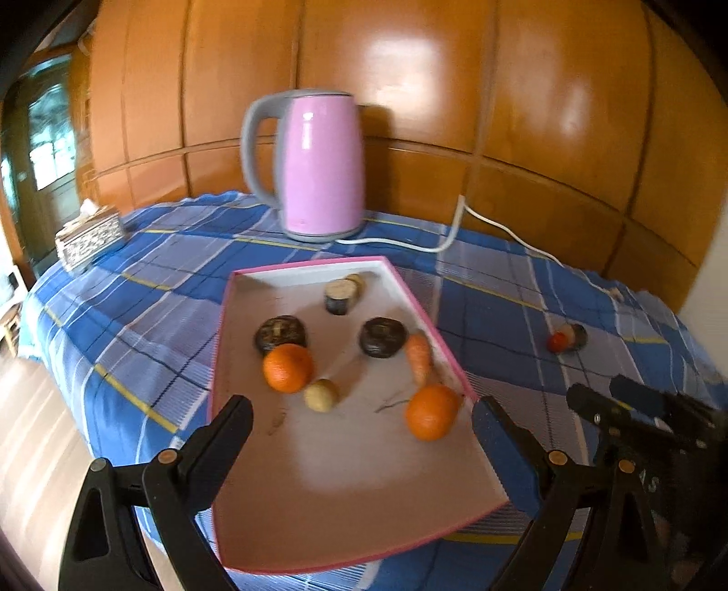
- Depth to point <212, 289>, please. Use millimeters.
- 324 millimeters
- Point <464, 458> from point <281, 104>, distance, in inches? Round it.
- 18 inches
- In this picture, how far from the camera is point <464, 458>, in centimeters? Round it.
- 18 centimeters
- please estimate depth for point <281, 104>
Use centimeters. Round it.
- 30 centimeters
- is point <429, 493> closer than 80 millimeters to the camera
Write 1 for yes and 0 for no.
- 0
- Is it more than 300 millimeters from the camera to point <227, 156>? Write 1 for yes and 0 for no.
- 1
